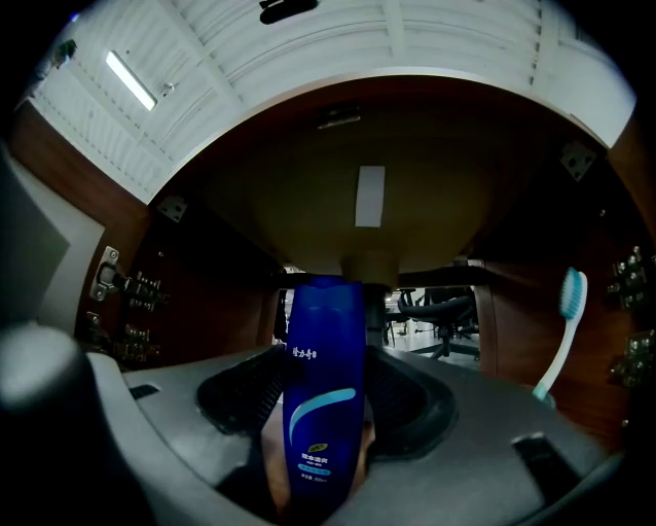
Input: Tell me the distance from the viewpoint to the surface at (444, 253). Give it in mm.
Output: About 179 mm
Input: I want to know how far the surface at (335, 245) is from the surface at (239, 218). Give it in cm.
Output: About 21.2 cm
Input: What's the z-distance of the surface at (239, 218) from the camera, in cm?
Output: About 27.2 cm
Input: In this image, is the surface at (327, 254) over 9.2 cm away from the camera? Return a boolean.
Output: True
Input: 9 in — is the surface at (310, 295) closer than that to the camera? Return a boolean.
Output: True
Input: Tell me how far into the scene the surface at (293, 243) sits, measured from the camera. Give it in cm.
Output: About 19.8 cm
